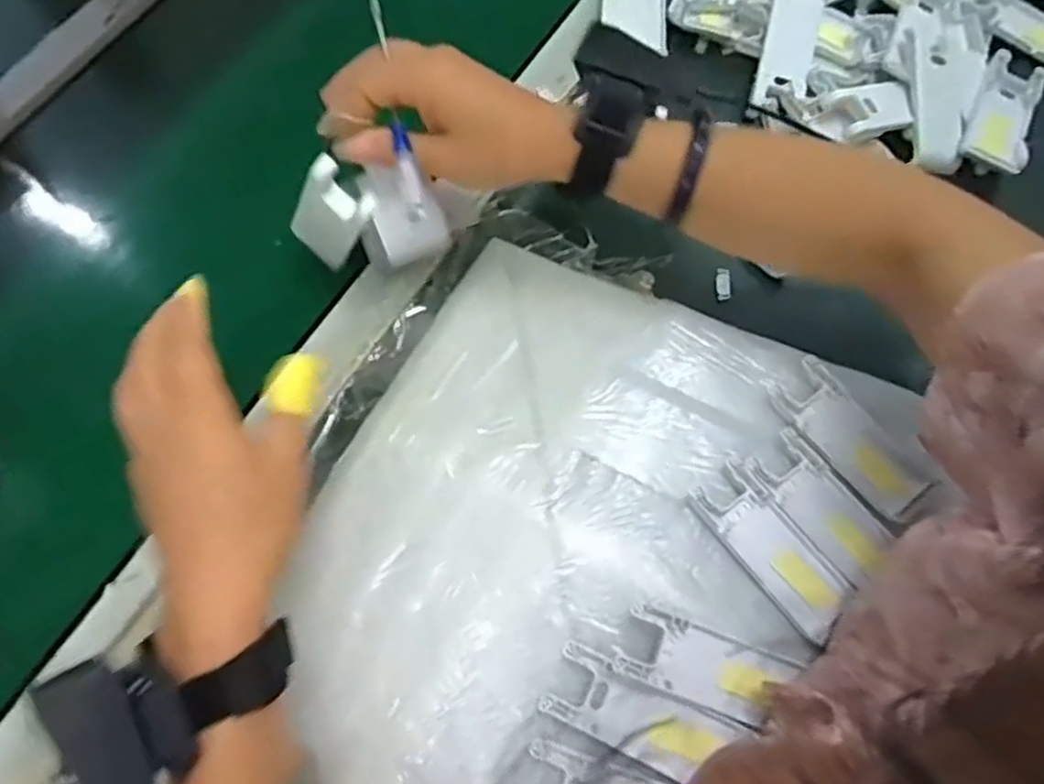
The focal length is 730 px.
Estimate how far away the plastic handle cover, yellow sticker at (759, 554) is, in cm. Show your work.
Edge pixels: (696, 491), (826, 639)
Actual span ≈ 11.2 cm
Span in pixels = √((826 - 696)² + (639 - 491)²) = 197 px
Distance from the camera = focal length · actual span / span in pixels = 730 · 11.2 / 197 = 41.5 cm
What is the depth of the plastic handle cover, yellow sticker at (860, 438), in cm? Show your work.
Edge pixels: (771, 387), (901, 523)
Actual span ≈ 11.3 cm
Span in pixels = √((901 - 771)² + (523 - 387)²) = 188 px
Distance from the camera = focal length · actual span / span in pixels = 730 · 11.3 / 188 = 43.9 cm
